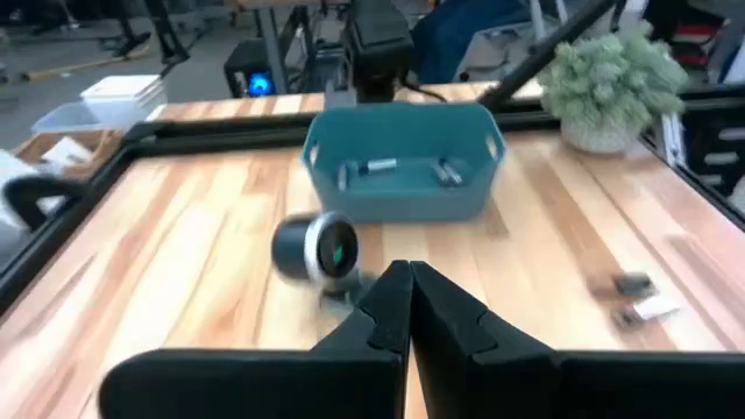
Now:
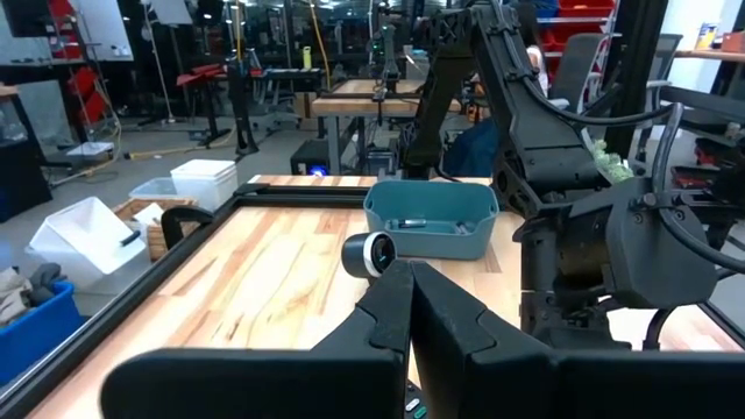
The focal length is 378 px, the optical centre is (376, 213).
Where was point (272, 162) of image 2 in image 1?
[207, 71]
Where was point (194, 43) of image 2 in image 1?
out of view
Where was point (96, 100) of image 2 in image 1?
out of view
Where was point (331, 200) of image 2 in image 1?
[262, 139]
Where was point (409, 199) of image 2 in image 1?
[369, 134]
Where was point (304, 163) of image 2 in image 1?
[241, 71]
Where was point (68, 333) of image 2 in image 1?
out of view
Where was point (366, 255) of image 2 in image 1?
[309, 256]
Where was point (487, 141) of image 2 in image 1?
[455, 27]
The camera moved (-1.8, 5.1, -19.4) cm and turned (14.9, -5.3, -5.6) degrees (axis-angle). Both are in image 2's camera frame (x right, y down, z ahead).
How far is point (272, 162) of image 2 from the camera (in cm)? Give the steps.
Same point in image 1: (207, 71)
Lens distortion: small
With the camera's turn undone = (207, 71) rotated by (-14.9, 5.3, 5.6) degrees = (265, 166)
Shift in x = 265 - 272 = -7 px, too small to triangulate
Estimated depth ≈ 366.4 cm
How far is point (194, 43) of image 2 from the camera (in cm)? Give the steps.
Same point in image 1: out of view, so can't triangulate
Estimated depth ≈ 437.7 cm
